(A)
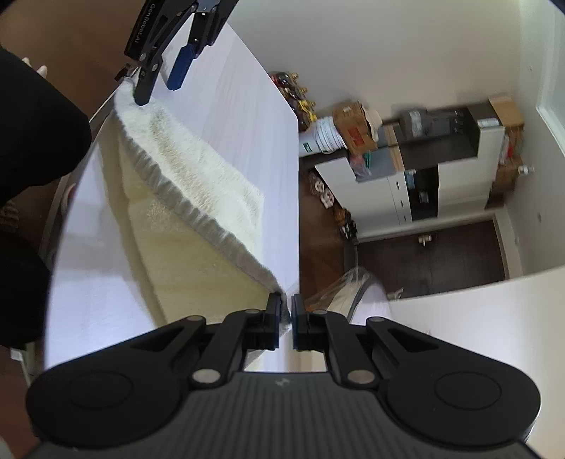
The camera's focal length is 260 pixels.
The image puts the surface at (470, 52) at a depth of 1207 millimeters.
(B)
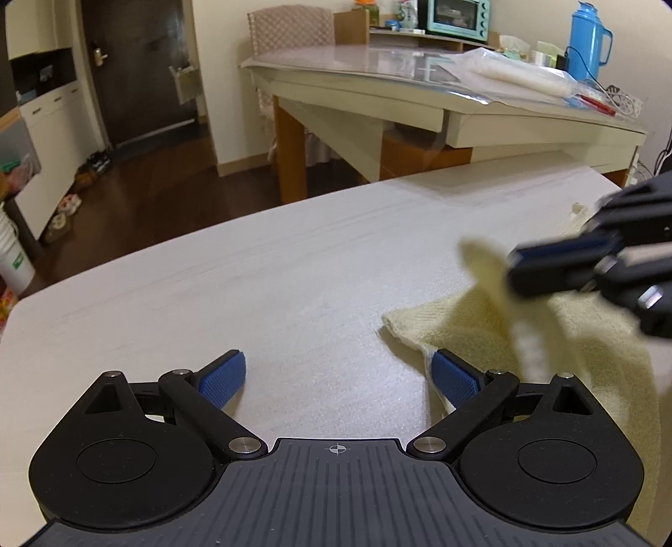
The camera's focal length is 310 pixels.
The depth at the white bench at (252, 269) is 213 millimeters.
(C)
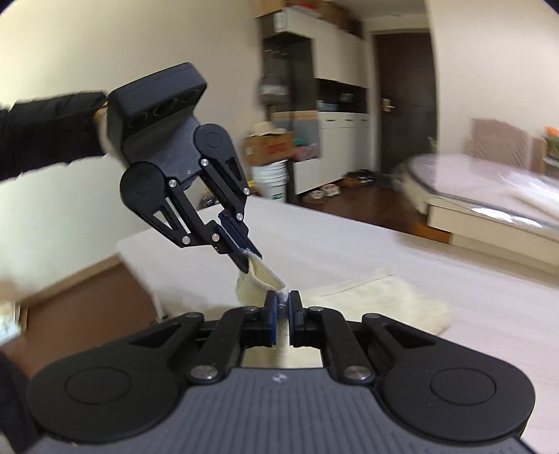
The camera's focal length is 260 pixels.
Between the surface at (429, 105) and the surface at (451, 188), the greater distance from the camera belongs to the surface at (429, 105).
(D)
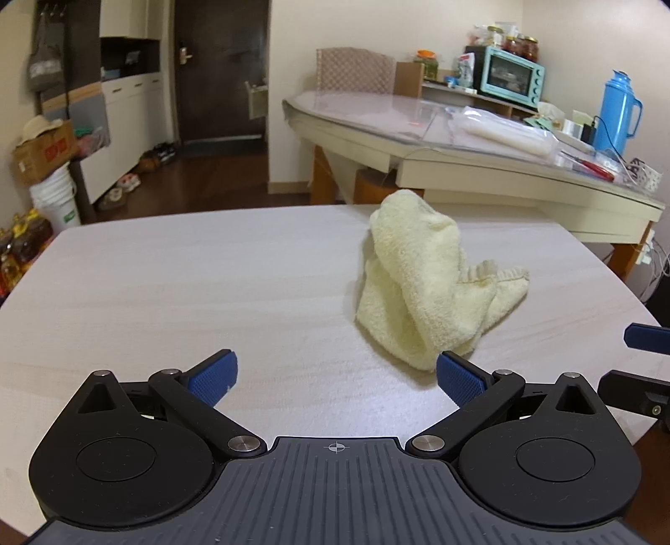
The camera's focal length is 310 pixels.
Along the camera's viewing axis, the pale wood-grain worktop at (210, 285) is 262 millimeters out.
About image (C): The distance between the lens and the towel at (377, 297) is 300 millimeters.
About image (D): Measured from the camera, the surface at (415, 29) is 1323 millimeters away.
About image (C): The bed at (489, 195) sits 370 millimeters from the camera.
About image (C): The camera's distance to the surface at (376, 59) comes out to 2651 millimeters.
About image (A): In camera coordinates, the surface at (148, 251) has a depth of 199 millimeters.
